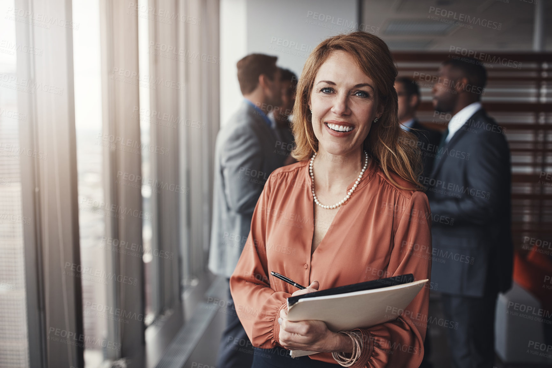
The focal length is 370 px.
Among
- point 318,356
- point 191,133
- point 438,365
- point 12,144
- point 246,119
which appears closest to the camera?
point 318,356

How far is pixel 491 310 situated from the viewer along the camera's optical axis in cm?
237

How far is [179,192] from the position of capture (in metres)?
3.60

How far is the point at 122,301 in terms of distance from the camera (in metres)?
2.54

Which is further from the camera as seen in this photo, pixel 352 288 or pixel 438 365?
pixel 438 365

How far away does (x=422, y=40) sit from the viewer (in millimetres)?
8438

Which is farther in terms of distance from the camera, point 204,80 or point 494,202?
point 204,80

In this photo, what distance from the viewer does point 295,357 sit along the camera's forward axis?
1.21 m

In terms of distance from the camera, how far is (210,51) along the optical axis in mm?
4715

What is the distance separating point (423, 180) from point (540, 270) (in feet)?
6.18

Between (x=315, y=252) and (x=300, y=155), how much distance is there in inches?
15.3

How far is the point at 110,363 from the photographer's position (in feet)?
8.13

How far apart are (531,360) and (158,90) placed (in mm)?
3694

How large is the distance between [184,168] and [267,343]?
9.98 feet

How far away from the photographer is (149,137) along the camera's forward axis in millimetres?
3070

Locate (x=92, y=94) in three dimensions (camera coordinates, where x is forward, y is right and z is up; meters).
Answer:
(2.20, -1.08, 0.52)

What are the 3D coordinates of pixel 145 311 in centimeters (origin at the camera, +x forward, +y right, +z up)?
(275, -96, -93)

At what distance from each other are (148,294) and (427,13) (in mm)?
6262

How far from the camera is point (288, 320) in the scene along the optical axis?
1056mm

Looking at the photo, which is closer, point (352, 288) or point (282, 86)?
point (352, 288)

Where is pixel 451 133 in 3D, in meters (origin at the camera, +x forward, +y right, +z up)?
(2.62, 1.23, 0.35)

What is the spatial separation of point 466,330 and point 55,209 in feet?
8.03

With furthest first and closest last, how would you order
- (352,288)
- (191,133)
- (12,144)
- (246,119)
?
1. (191,133)
2. (246,119)
3. (12,144)
4. (352,288)
